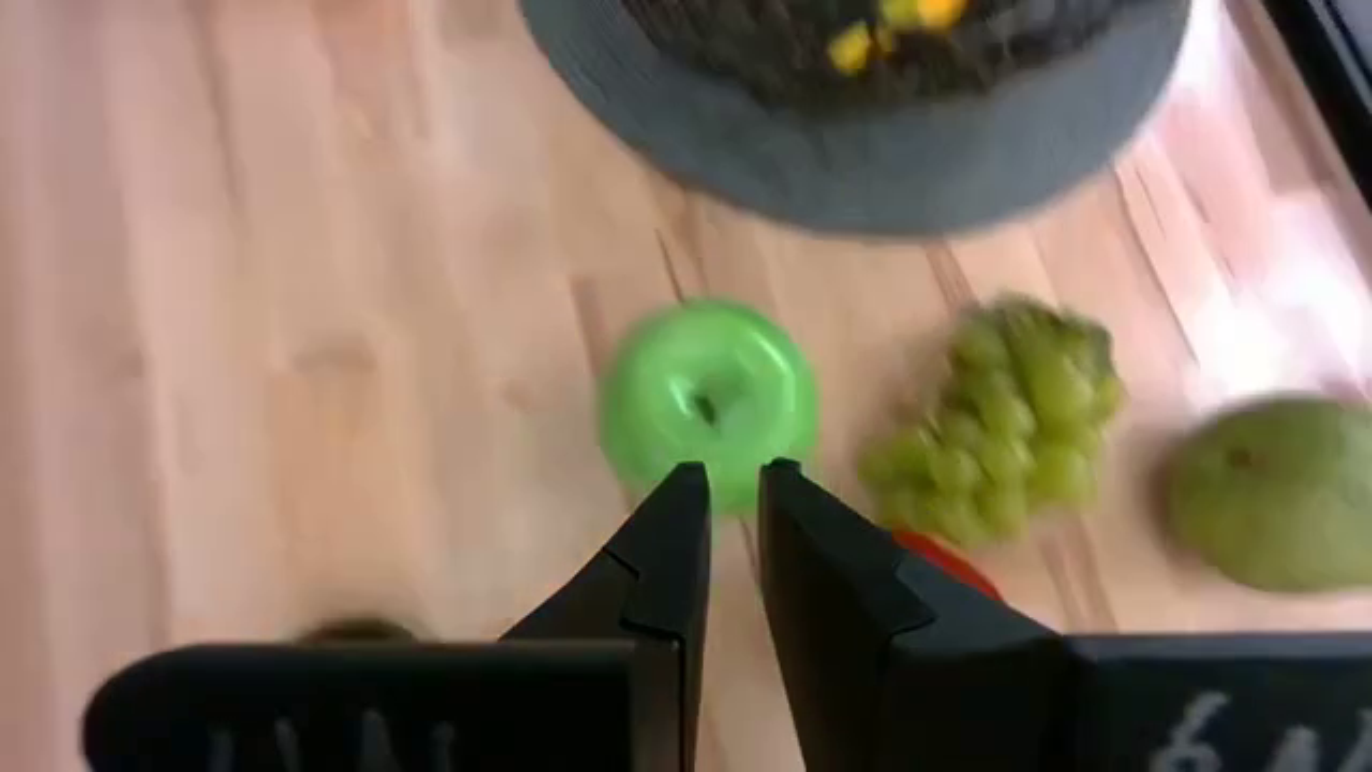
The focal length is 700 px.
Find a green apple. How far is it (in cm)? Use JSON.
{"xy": [708, 389], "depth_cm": 23.6}
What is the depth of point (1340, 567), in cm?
24.8
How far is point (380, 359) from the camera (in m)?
0.294
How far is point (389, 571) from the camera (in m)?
0.275
